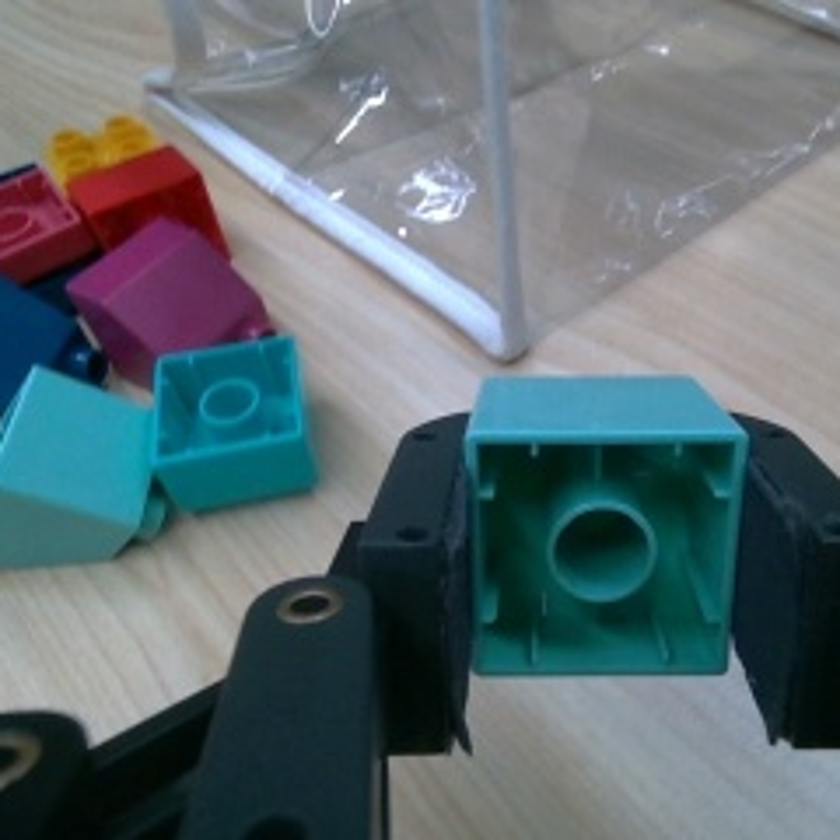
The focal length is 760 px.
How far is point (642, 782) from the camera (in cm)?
14.0
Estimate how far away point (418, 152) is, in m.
0.27
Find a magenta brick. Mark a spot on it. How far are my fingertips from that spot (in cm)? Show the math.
Where the fingertips would meet: at (591, 479), depth ~ 11.2 cm
Magenta brick: at (162, 299), depth ~ 18.2 cm
Ahead = object depth - fingertip depth = 18.2 - 11.2 = 7.0 cm
Right of the fingertips ~ -9.7 cm
Down from the fingertips ~ -3.8 cm
Total distance = sqrt(ahead**2 + right**2 + down**2) = sqrt(7.0**2 + (-9.7)**2 + (-3.8)**2) = 12.6 cm
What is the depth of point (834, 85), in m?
0.30
